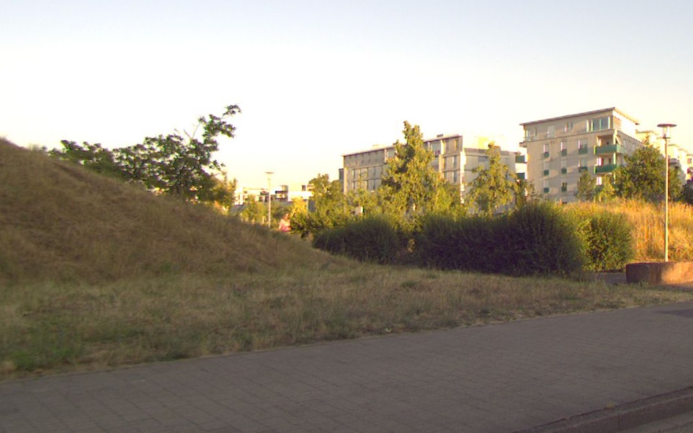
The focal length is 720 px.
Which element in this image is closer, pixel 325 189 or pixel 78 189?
pixel 78 189

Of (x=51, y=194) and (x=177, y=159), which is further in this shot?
(x=177, y=159)

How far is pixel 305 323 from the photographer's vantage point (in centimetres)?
812

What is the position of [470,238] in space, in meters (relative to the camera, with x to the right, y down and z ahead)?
(3.06, 0.51, 17.29)

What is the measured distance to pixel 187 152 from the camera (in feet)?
67.1

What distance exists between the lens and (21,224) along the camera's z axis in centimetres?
1501

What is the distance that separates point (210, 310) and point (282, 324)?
4.45ft

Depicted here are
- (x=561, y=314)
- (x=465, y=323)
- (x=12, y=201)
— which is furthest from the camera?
(x=12, y=201)

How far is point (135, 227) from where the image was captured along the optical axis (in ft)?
54.0

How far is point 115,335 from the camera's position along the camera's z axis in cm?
737

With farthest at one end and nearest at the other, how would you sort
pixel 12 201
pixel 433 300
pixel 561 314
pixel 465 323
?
pixel 12 201
pixel 433 300
pixel 561 314
pixel 465 323

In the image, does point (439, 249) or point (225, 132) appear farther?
point (225, 132)

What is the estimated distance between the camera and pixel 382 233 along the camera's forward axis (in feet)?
68.9

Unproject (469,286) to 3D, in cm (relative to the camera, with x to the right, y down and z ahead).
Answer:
(207, 113, 1178)

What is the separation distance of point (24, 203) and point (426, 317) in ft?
34.5

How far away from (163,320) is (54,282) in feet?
14.7

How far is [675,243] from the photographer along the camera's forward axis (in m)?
23.5

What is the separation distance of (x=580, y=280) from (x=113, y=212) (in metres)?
10.3

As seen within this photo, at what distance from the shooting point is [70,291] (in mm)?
11413

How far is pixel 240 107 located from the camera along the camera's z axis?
20933mm

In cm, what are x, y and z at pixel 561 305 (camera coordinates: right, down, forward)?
(302, 121, 973)

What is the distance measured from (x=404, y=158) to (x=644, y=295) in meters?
28.1

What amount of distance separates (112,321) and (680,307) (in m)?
7.42
